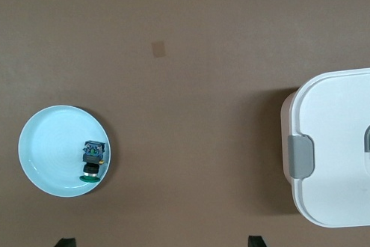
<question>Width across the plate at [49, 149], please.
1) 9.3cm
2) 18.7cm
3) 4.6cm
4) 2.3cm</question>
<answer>2) 18.7cm</answer>
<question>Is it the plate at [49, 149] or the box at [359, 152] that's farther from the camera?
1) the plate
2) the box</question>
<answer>1) the plate</answer>
